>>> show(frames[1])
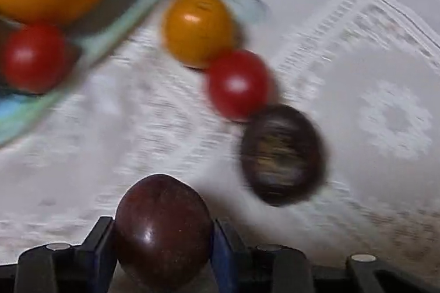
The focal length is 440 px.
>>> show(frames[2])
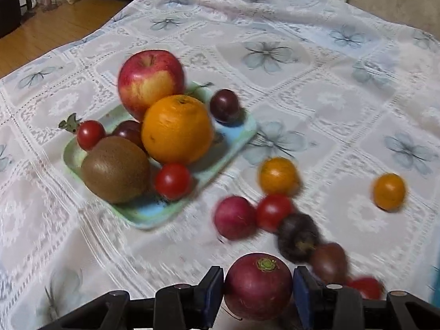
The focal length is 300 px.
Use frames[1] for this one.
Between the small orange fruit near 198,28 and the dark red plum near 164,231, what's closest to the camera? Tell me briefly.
That's the dark red plum.
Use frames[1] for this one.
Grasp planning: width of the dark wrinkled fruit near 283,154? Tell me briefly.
About 3.9 centimetres.
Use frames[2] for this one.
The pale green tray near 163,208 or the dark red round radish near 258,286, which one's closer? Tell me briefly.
The dark red round radish, by the look of it.
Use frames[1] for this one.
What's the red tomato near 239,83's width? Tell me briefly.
Approximately 3.1 centimetres.
